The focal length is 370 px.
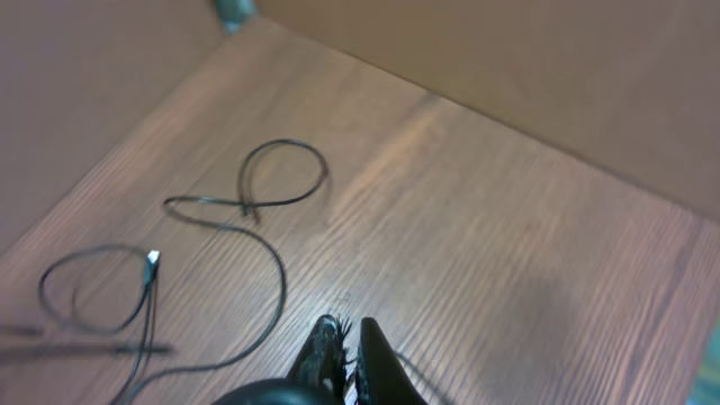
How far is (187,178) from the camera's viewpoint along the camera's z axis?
551mm

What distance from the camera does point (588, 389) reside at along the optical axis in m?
0.38

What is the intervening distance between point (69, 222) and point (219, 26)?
1.329 feet

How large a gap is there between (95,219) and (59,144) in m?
0.12

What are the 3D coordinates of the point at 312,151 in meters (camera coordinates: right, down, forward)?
(-0.066, -0.073, 0.541)

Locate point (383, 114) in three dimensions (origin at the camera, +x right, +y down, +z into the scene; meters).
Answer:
(0.040, -0.131, 0.552)

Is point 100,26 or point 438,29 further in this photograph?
point 100,26

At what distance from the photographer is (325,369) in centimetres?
6.9

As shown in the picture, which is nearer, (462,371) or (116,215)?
(462,371)

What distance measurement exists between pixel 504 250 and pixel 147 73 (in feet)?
1.96

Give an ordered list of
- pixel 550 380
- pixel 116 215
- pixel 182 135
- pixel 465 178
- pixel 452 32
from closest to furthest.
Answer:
pixel 550 380 → pixel 452 32 → pixel 465 178 → pixel 116 215 → pixel 182 135

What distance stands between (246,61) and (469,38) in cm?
38.8

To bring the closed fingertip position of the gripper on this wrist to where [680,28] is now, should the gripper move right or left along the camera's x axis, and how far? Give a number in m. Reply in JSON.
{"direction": "right", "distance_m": 0.268}

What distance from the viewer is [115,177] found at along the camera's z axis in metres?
0.57

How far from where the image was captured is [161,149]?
580 mm

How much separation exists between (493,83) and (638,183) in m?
0.22

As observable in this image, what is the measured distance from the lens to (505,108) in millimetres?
493

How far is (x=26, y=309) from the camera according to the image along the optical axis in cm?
49.6

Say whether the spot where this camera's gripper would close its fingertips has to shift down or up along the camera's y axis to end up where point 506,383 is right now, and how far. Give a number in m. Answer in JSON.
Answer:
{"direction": "down", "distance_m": 0.161}

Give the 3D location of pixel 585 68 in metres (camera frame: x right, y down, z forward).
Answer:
(0.238, -0.138, 0.375)

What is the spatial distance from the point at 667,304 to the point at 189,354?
21.85 inches

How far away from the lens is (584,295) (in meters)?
0.41

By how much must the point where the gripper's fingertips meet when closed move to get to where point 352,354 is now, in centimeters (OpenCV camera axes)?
(-0.4, 14.3, 32.5)

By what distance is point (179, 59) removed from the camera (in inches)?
24.14

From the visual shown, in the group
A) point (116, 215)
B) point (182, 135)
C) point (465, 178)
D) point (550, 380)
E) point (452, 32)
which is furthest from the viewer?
point (182, 135)

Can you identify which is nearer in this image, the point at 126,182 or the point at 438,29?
the point at 438,29

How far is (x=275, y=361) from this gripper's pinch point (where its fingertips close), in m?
0.38
